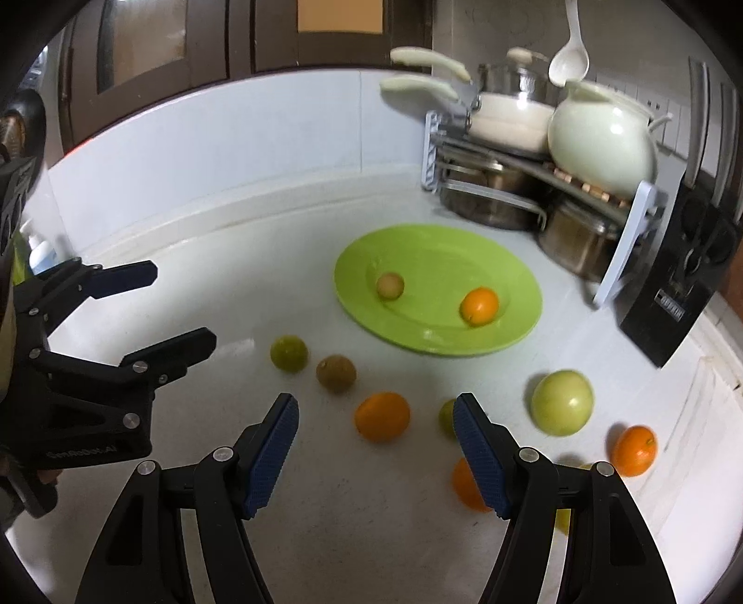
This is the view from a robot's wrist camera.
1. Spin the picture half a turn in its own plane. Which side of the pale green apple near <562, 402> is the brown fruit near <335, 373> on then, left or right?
Right
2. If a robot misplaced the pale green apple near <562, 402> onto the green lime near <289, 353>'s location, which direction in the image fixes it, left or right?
Right
